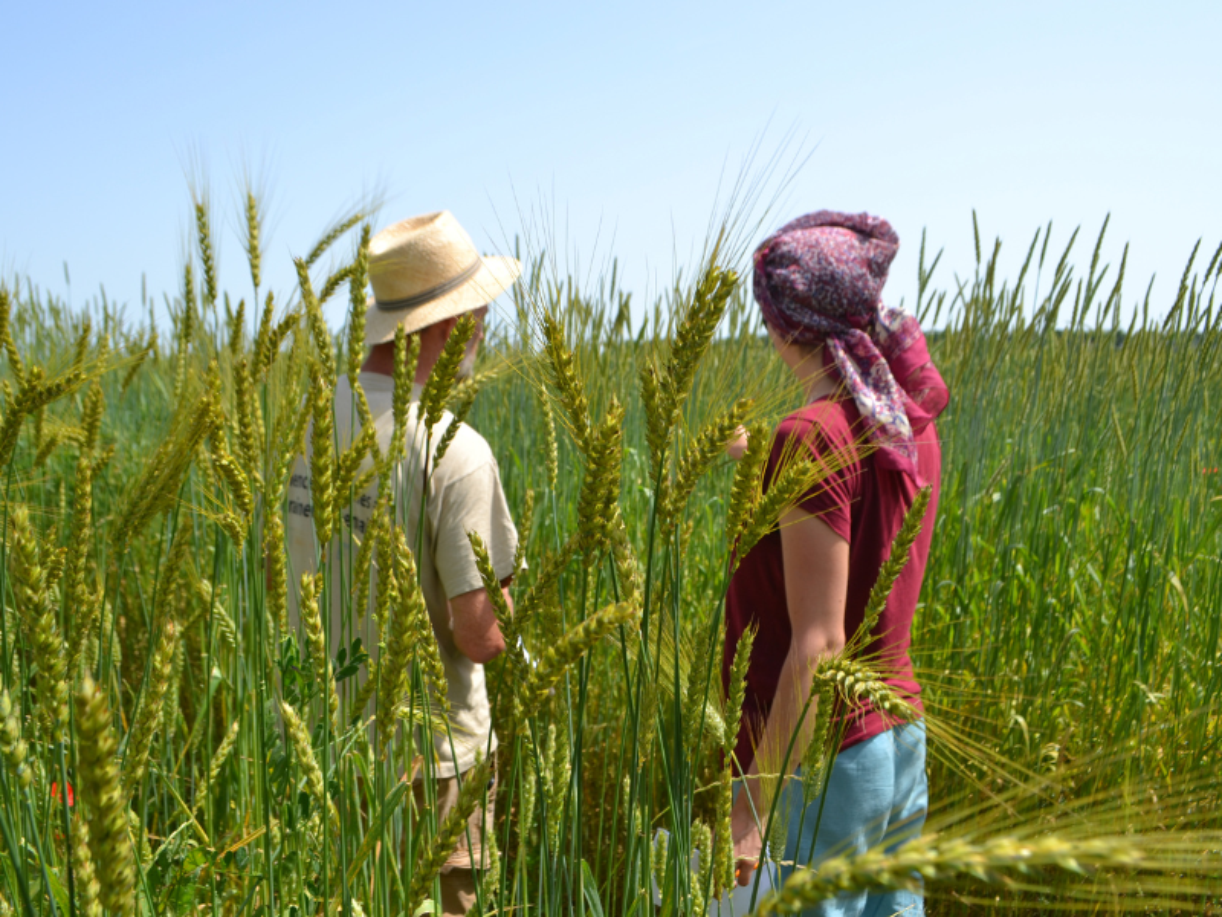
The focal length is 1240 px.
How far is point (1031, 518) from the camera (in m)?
2.795
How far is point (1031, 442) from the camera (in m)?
2.972
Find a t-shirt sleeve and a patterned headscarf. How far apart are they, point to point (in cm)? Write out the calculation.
T-shirt sleeve: at (474, 517), depth: about 221.0 cm
Patterned headscarf: at (853, 321), depth: about 197.6 cm
Difference across the image: about 70.8 cm
Depth difference = 221.0 - 197.6 = 23.4 cm
Total distance = sqrt(difference across the image^2 + depth difference^2) = sqrt(70.8^2 + 23.4^2) = 74.6 cm
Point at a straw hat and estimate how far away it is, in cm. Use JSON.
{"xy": [429, 275], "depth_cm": 237.8}
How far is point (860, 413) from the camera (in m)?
1.898
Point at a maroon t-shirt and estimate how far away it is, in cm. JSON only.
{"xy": [869, 541], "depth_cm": 194.6}
